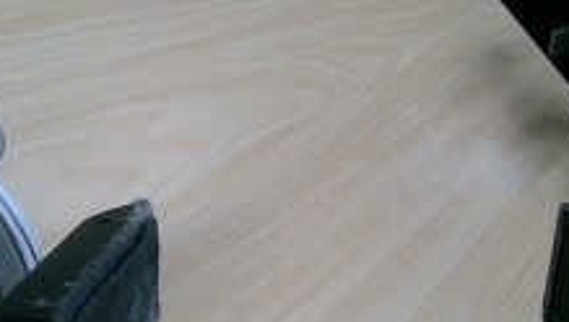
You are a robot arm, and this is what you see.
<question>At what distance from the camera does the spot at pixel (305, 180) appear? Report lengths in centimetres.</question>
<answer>Its depth is about 29.5 centimetres.</answer>
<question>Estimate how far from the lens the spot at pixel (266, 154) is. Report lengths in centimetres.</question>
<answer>That's 29.0 centimetres.</answer>
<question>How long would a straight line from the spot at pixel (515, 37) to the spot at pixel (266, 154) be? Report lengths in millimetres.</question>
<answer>It comes to 356 millimetres.</answer>
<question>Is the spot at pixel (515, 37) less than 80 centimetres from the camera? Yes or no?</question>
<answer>Yes</answer>
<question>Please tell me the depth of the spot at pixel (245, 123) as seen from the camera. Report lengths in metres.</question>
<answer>Approximately 0.294 metres.</answer>
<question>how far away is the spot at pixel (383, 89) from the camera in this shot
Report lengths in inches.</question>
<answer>Around 14.8 inches.</answer>
